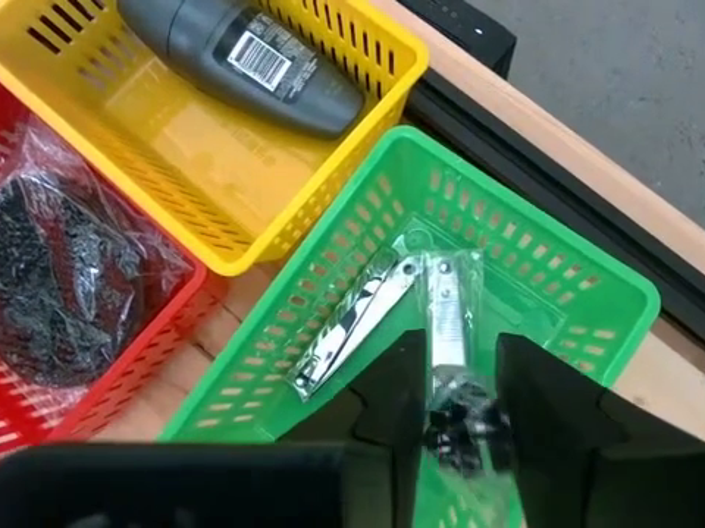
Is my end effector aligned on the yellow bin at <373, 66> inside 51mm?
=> No.
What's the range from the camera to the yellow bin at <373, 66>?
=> 208mm.
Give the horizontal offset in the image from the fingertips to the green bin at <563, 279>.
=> 47mm right.
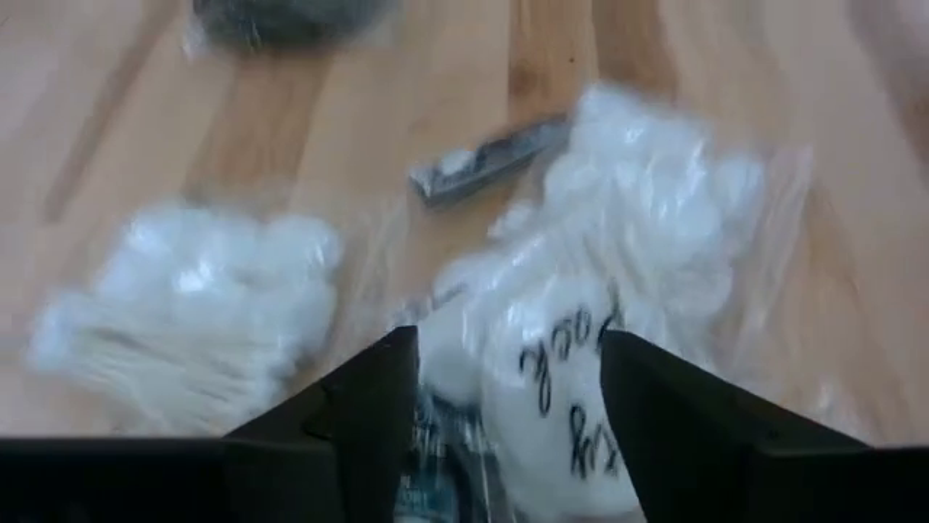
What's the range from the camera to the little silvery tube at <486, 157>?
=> 195mm.
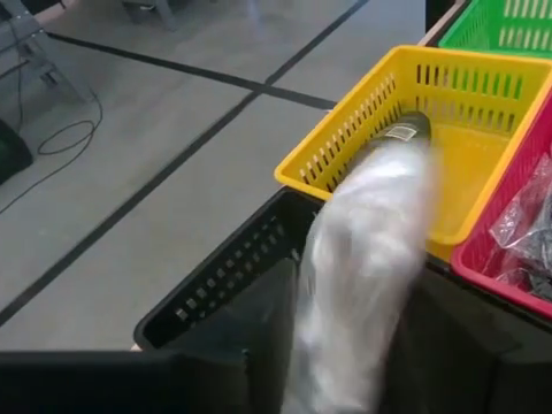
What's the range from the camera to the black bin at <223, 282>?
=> 200mm.
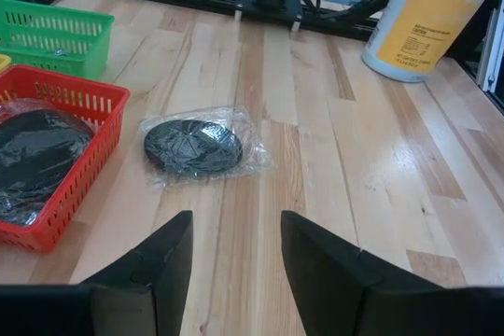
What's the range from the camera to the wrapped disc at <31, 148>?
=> 242mm.
